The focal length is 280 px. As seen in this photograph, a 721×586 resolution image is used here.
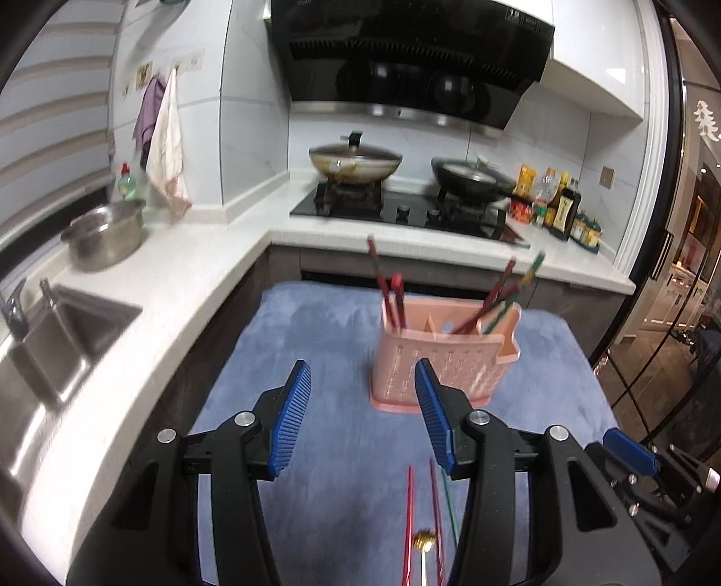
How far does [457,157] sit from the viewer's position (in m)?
1.06

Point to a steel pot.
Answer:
(106, 235)

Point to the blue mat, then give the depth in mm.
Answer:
[316,342], 448 mm

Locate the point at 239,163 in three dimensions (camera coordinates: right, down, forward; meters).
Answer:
(-0.359, -0.379, 0.695)

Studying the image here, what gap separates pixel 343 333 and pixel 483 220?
69.7cm

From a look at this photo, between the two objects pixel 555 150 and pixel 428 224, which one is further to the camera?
pixel 555 150

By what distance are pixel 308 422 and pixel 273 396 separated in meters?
0.27

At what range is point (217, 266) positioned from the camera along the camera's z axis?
1.664ft

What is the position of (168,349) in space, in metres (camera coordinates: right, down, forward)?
(-0.271, 0.080, 0.316)

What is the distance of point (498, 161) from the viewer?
1045mm

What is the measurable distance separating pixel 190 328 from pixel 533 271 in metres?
0.47

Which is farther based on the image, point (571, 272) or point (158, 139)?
point (571, 272)

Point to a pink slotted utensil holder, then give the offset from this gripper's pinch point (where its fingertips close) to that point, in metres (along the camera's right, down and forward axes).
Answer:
(444,360), offset (0.094, 0.042, 0.164)

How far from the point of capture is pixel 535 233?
927 mm

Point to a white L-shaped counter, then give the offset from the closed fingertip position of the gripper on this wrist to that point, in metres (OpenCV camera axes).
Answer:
(180,270), offset (-0.370, -0.079, 0.350)

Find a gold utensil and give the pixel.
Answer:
(424, 541)

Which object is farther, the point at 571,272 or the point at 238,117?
the point at 571,272

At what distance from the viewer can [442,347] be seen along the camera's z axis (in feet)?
0.93

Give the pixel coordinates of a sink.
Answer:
(58, 334)

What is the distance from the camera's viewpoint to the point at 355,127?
40.53 inches

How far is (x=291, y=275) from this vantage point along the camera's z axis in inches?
30.34

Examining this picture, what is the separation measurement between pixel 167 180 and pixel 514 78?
44.44 inches

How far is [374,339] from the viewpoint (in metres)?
0.47
